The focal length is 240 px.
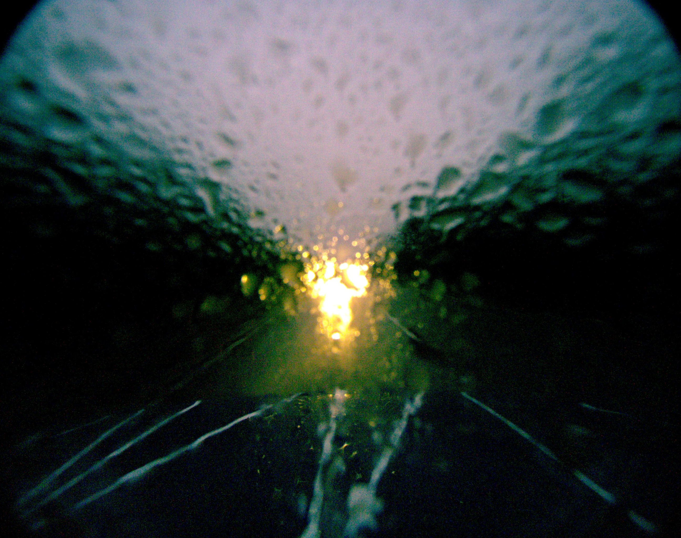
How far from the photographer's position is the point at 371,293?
16202mm

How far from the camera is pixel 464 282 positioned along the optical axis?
58.9ft

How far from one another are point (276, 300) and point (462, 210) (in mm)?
19558

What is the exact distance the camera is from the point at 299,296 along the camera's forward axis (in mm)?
15502

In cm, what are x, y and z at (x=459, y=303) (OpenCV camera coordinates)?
(517, 140, 1049)

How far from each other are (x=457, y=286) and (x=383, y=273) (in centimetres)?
3416

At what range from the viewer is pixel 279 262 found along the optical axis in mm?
31619

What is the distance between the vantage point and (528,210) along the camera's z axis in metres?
14.9

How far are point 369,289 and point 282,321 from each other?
11499mm

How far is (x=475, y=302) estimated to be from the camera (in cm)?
1050

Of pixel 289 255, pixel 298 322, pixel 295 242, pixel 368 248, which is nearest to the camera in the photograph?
pixel 298 322

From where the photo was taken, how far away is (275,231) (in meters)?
46.8

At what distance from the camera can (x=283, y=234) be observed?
4767 cm

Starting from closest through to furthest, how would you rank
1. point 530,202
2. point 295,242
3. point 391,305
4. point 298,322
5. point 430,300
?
point 298,322 → point 391,305 → point 430,300 → point 530,202 → point 295,242

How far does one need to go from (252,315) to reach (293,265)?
98.8 feet

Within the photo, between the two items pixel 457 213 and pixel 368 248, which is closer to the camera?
pixel 457 213

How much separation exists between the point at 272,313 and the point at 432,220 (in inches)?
1000

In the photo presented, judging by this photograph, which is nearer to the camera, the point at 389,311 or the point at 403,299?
the point at 389,311

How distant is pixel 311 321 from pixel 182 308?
287 inches

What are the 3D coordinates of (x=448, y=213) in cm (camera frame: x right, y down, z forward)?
(1073, -584, 2398)

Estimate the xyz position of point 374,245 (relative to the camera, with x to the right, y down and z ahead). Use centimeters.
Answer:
(902, -729, 6599)

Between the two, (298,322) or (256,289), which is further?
(256,289)

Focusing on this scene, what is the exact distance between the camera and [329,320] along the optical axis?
7861 millimetres
